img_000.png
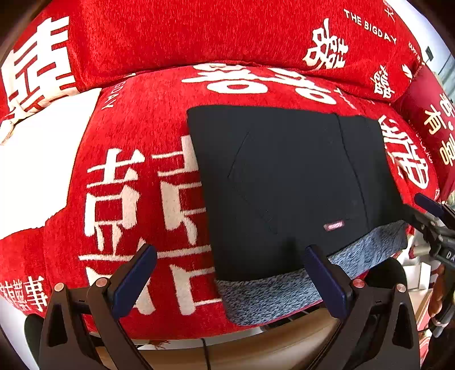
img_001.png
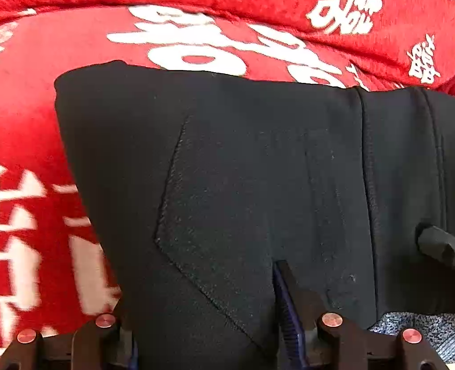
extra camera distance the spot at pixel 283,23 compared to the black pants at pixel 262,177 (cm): 28.6
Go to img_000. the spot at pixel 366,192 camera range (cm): 14.6
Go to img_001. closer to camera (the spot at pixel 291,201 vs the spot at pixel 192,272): spot at pixel 192,272
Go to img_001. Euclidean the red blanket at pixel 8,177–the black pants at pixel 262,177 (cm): 18.3
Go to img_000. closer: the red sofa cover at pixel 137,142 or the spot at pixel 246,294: spot at pixel 246,294
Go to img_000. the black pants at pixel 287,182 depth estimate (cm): 13.9
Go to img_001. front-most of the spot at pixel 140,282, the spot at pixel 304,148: spot at pixel 140,282
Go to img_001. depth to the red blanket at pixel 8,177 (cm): 15.9
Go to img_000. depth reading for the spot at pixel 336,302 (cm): 6.0
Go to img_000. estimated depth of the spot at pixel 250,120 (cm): 16.1
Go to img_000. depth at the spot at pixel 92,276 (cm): 13.7
